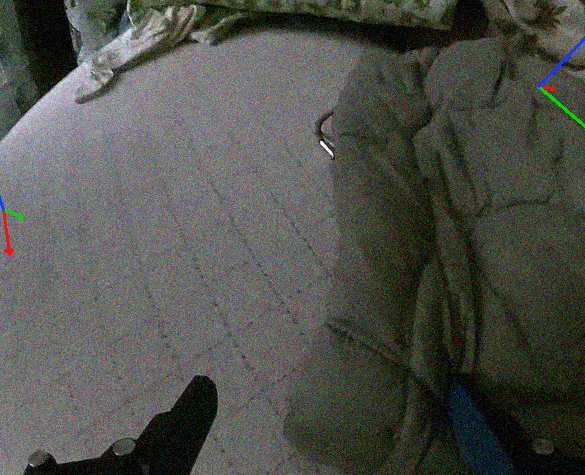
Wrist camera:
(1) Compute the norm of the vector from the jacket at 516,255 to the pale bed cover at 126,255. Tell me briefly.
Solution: Straight line: 216 mm.
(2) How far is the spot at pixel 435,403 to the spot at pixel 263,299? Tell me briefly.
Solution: Straight line: 116 mm.
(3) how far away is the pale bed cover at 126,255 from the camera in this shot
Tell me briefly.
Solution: Roughly 194 mm.
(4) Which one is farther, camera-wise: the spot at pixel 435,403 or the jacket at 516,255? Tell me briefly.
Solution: That would be the jacket at 516,255.
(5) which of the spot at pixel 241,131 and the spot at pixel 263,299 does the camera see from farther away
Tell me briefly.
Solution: I think the spot at pixel 241,131.
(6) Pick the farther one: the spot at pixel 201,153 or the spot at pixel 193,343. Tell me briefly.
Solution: I'd go with the spot at pixel 201,153.
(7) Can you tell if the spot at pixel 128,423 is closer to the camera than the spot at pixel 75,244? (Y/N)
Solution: Y.
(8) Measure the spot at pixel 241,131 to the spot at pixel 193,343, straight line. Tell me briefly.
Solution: Around 185 mm, point to point.
